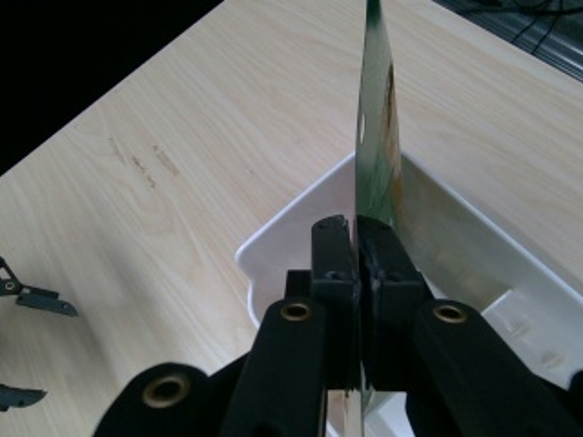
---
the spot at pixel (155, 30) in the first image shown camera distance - 60.2 centimeters
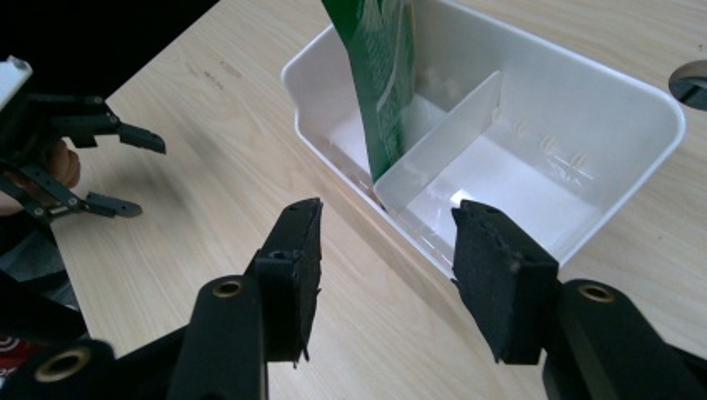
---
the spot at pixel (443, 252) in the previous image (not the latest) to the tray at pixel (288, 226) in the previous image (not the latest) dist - 11.3 centimeters
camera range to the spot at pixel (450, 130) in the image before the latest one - 33.4 centimeters
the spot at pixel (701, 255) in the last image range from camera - 22.8 centimeters
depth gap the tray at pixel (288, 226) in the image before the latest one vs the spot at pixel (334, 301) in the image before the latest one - 17.9 centimeters
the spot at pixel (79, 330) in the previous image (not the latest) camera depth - 35.9 centimeters
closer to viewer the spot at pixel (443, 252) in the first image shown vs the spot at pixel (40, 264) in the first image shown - the spot at pixel (443, 252) in the first image shown
